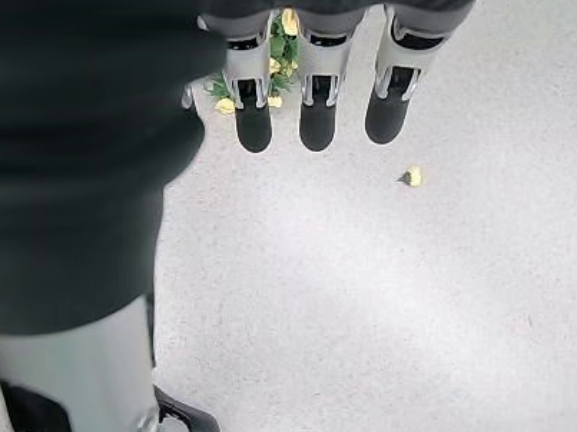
Prompt: Compute the depth difference, the point at column 520, row 172 minus the point at column 244, row 239. I need it in cm. Just the number.
Response: 9.3

Prompt: How far does the point at column 36, row 334 lie from the point of view of this shot? I need it in cm. Just the number.
Response: 6.4

Prompt: distance the point at column 143, row 82 and the point at column 36, row 334
I need it in cm. Just the number.
Response: 4.0

Prompt: What is the true 3D distance from the point at column 520, row 172 to the point at column 539, row 225? I need it in cm. Just the number.
Response: 8.4

Prompt: How much is the distance from the point at column 47, row 325 to the point at column 176, row 210? I need it in cm. Just the number.
Response: 56.8

Prompt: camera to the point at column 143, row 82 distance pls
I need it in cm. Just the number.
Response: 5.5

Prompt: Depth-wise, which is further back, the point at column 47, row 325 or the point at column 539, row 225?
Response: point at column 539, row 225

